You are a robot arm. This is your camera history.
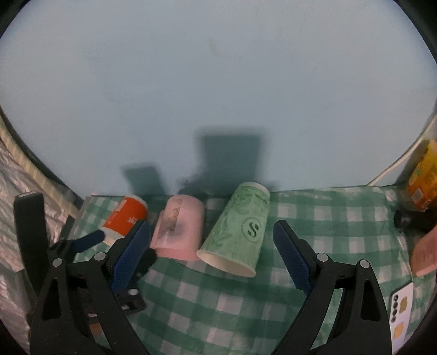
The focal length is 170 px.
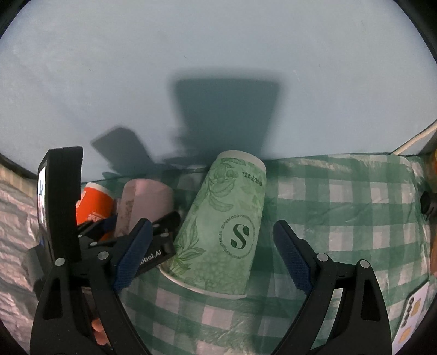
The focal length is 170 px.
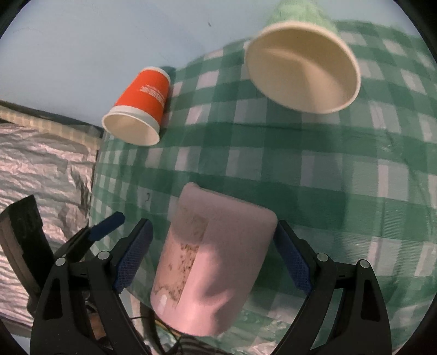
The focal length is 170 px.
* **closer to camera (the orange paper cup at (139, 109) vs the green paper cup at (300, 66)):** green paper cup
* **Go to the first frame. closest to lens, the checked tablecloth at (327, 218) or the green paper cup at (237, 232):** green paper cup
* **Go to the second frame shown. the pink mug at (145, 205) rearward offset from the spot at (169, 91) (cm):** 5.0
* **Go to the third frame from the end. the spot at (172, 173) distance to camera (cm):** 30.0
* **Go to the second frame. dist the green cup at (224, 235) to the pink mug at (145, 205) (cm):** 9.2
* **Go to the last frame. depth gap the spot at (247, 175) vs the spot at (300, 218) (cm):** 3.3
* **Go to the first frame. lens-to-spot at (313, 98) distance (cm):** 14.7
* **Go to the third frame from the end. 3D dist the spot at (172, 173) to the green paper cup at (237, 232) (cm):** 16.3
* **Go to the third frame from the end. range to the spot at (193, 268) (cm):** 25.0
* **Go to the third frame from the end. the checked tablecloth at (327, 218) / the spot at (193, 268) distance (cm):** 24.4
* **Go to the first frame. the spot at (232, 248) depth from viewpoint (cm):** 18.1
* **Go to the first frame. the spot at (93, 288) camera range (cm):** 4.4
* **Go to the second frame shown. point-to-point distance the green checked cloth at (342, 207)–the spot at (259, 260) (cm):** 11.6
